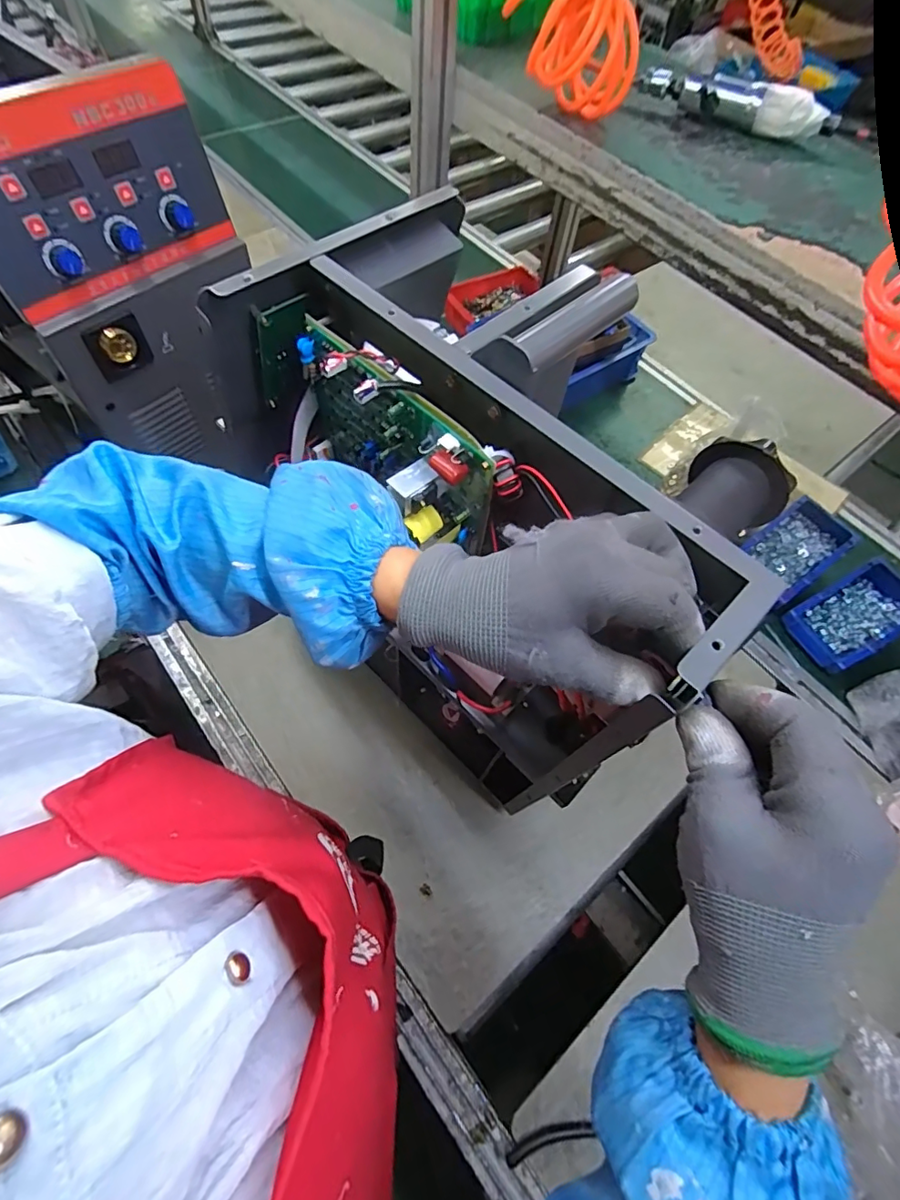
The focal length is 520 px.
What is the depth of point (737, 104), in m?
0.595
